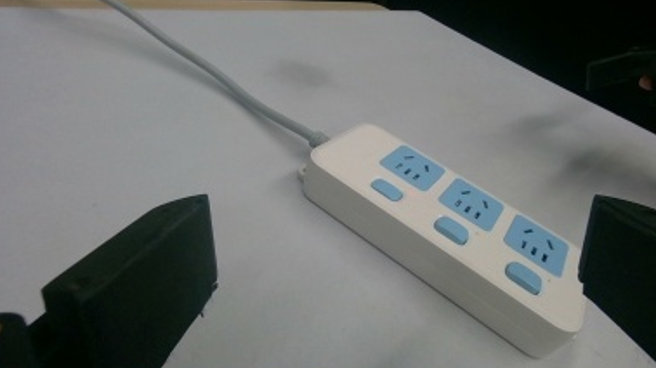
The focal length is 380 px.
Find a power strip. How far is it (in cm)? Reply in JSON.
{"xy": [478, 250], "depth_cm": 19.0}
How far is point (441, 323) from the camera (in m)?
0.185
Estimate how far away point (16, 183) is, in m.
0.182
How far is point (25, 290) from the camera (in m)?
0.145
